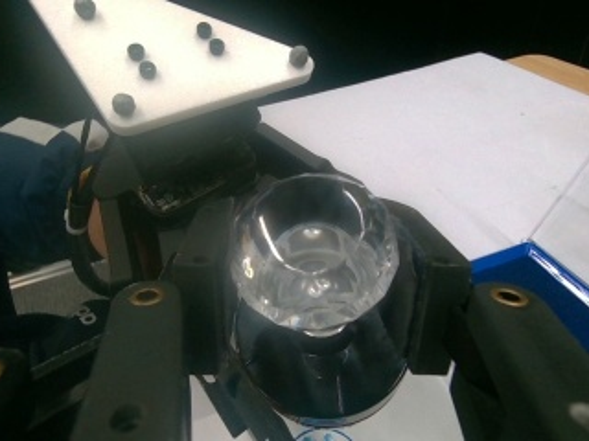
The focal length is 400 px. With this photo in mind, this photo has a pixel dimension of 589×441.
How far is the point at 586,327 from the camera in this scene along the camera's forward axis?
220 mm

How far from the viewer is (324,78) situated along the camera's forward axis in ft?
3.802

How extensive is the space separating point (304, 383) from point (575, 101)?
484mm

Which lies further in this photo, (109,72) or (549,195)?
(549,195)

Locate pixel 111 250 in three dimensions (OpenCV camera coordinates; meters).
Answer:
(-0.065, 0.011, 0.137)

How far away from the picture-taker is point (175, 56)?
108 millimetres

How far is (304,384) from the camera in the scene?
0.090 metres

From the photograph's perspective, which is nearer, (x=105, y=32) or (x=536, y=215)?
(x=105, y=32)

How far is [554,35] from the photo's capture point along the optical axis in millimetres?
1233

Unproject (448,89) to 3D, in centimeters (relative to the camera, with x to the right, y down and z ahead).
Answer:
(18.3, -15.7, 48.8)

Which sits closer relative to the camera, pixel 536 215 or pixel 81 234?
pixel 81 234

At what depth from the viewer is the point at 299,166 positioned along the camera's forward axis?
0.166 meters

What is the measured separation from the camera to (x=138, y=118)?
10.0 cm

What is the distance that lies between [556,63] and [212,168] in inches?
23.46

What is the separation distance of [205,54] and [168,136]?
1.33 inches

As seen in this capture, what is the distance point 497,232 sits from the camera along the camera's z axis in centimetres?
30.0

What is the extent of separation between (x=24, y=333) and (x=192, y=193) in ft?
0.838

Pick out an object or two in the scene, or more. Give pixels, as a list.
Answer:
- clear glassy knob [311,248]
